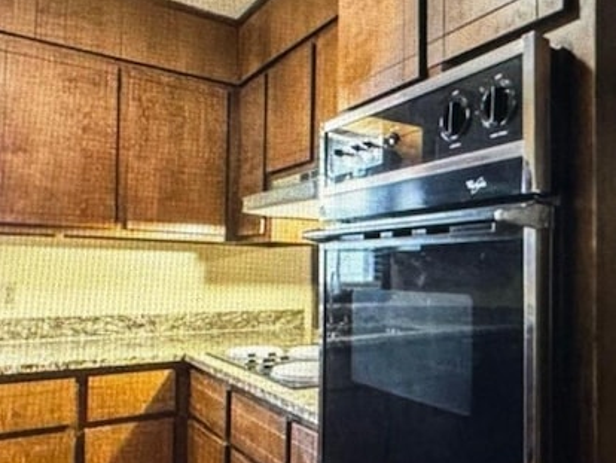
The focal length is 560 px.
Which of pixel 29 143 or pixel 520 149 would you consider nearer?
pixel 520 149

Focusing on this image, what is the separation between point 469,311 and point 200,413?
1.45 m

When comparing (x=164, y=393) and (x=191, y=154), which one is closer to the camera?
(x=164, y=393)

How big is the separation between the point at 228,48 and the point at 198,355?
4.89 feet

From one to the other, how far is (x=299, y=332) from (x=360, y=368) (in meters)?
1.90

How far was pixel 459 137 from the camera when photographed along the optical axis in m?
0.97

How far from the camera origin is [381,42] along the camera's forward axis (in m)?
1.26

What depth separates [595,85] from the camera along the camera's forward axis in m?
0.82

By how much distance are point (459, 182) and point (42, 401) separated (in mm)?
1695

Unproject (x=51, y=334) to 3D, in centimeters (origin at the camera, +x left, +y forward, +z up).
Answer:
(118, 247, -47)

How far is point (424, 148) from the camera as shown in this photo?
3.44 feet

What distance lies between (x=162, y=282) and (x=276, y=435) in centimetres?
144

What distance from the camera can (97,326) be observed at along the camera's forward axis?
258 cm

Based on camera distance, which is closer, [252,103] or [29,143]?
[29,143]

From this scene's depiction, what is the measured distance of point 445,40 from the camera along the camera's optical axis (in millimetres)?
1092

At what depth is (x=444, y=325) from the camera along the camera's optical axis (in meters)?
0.97

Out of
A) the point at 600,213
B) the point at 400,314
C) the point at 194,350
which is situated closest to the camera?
the point at 600,213

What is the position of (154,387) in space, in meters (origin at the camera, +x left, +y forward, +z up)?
(0.61, 2.14, -0.62)

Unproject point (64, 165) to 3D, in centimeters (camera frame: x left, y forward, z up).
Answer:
(102, 232, 27)

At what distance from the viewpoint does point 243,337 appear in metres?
2.84

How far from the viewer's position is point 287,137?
2.36 m

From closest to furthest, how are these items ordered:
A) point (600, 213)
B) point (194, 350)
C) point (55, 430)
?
point (600, 213)
point (55, 430)
point (194, 350)

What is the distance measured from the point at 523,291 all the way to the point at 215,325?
225cm
